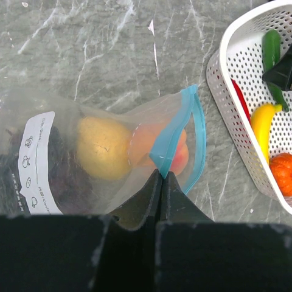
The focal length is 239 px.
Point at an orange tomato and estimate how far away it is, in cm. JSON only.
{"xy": [288, 174], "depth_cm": 43.8}
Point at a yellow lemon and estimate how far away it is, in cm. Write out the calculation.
Pixel: (103, 148)
Edge pixels: (77, 148), (128, 149)
Span in the image = √((128 - 77)² + (149 - 148)²) = 51 px
True span ≈ 6.0 cm
Depth = focal length × true span / span in the image = 239 × 6.0 / 51 = 28.1 cm
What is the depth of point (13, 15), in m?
0.309
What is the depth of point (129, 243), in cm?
4.5
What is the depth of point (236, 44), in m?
0.446
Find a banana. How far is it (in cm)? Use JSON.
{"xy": [261, 124], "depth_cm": 43.2}
